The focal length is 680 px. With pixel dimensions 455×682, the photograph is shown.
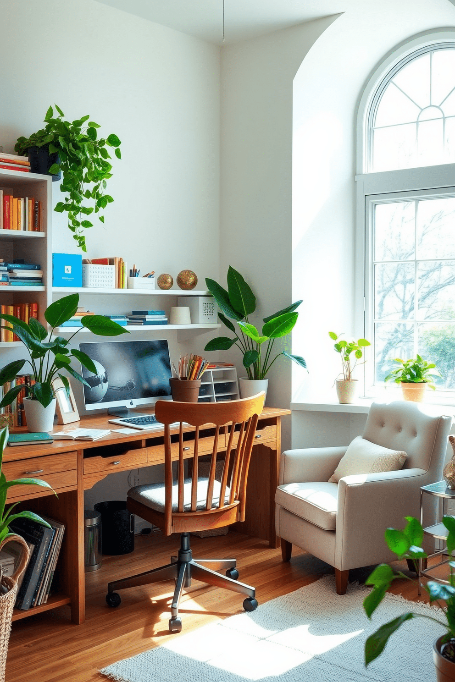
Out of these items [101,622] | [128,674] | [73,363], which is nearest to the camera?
[128,674]

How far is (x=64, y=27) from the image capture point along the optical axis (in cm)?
352

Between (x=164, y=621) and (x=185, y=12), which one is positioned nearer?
(x=164, y=621)

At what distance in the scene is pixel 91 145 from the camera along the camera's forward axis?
3.21m

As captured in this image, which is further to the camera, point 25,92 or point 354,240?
point 354,240

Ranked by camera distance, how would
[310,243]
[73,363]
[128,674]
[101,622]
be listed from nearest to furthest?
[128,674] < [101,622] < [73,363] < [310,243]

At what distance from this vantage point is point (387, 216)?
4.29 m

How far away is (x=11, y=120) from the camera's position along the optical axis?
10.8ft

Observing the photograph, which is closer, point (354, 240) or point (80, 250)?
point (80, 250)

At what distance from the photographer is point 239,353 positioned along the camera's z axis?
14.1 ft

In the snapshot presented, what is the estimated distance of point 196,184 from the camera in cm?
425

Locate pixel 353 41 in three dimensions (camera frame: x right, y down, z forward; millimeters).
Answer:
(759, -1798, 4070)

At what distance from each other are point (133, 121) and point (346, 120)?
1391mm

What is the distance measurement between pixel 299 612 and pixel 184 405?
1054 mm

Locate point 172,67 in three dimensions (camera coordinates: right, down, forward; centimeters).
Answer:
(-33, -165, 407)

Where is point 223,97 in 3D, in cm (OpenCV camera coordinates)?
(-3, -157, 436)

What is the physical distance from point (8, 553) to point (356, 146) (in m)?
3.19

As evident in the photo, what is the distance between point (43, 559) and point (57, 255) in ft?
4.56

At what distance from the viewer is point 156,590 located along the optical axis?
3.21 meters

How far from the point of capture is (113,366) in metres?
3.51

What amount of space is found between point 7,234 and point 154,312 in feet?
3.15

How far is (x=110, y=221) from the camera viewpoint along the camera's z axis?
148 inches

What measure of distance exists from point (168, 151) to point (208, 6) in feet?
2.68
